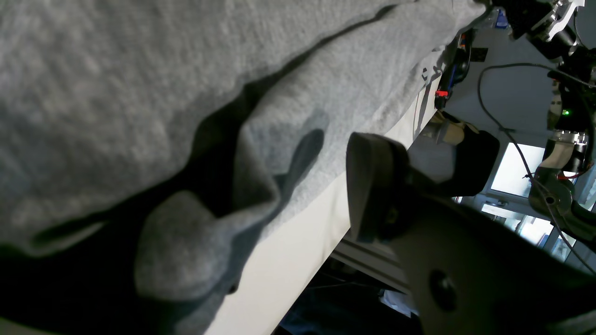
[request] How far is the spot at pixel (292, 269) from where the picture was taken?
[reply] around 0.21 meters
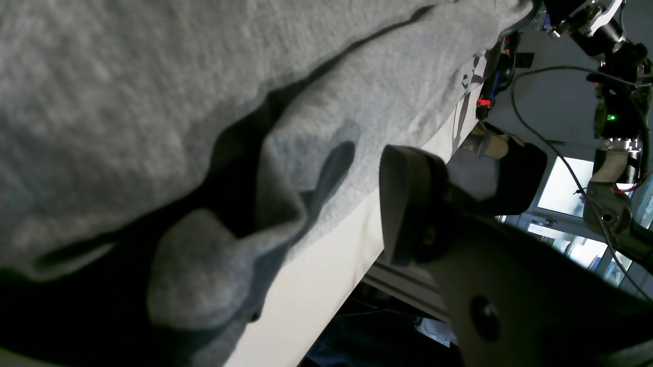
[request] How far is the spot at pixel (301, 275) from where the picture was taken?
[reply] around 0.18 meters
